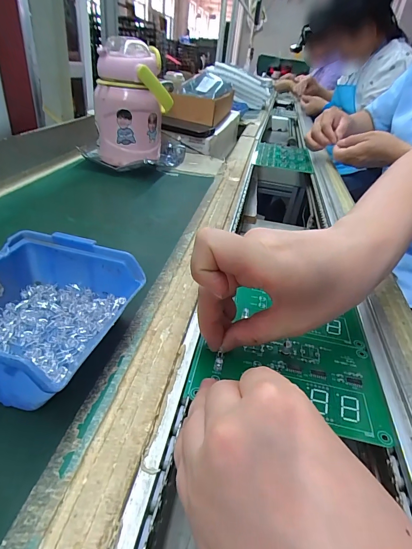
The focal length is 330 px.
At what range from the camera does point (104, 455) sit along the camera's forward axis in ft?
0.511

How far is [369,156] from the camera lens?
23.57 inches

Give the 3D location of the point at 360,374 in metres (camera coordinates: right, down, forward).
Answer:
(0.108, 0.070, 0.230)

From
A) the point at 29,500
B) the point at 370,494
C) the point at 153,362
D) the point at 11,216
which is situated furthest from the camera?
the point at 11,216

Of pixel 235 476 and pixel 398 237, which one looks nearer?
pixel 235 476

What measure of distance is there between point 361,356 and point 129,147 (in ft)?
1.394

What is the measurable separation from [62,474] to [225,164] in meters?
0.523

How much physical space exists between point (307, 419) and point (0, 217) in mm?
358

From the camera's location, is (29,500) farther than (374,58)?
No

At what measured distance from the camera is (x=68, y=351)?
202 millimetres

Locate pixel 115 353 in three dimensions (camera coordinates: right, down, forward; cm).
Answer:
(-5.7, 5.0, 20.6)

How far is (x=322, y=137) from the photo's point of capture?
64.8cm

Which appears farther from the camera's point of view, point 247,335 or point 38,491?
point 247,335

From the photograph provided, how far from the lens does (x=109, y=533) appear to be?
131 millimetres

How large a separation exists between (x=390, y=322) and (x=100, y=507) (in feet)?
0.786

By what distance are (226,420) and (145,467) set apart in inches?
2.69

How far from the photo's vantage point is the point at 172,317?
24.3 cm

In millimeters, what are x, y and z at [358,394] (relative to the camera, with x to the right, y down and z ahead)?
(100, 79, 215)

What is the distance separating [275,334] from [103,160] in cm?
43.9

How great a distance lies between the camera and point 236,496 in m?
0.104

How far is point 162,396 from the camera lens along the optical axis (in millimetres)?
187

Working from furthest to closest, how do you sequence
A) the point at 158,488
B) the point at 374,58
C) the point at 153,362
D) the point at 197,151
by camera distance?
the point at 374,58 → the point at 197,151 → the point at 153,362 → the point at 158,488

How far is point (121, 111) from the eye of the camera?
0.471m
